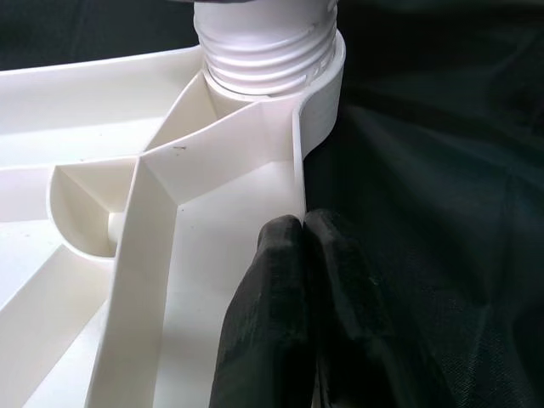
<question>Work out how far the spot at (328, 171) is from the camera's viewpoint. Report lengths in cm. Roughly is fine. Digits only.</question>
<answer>15</answer>
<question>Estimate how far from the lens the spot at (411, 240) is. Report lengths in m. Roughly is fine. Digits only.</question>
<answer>0.13</answer>
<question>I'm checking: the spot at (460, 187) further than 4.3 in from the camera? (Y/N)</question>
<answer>Y</answer>
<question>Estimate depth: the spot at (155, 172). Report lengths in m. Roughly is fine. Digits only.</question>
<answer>0.14</answer>
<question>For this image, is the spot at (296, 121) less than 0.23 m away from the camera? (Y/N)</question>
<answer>Y</answer>
